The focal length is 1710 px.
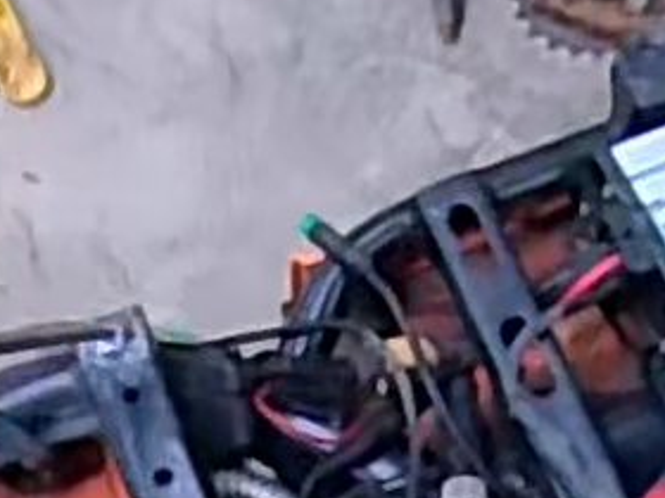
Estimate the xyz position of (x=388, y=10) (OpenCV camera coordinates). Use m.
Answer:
(0.031, -0.130, 0.946)

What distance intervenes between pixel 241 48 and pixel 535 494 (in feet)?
1.479

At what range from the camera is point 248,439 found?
1.843ft

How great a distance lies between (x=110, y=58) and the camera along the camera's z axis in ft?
3.111

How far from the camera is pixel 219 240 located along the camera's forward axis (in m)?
0.900

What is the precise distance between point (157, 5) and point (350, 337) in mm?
403

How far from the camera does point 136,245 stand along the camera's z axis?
0.902 metres

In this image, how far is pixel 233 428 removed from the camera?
0.563m

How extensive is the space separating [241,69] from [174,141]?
0.177 ft

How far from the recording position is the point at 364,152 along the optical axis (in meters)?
0.915

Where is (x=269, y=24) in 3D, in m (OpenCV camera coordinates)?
(-0.034, -0.122, 0.952)

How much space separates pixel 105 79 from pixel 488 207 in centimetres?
41.0

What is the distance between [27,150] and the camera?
93.4cm

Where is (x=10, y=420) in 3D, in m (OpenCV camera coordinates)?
(-0.107, 0.058, 0.583)

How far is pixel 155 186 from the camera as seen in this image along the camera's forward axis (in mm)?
918

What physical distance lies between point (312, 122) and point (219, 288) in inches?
4.21

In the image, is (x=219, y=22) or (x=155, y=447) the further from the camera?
(x=219, y=22)

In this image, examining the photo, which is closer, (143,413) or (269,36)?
(143,413)

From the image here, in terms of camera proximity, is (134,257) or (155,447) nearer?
(155,447)

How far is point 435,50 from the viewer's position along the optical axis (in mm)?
935

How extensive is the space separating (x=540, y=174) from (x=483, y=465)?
113mm
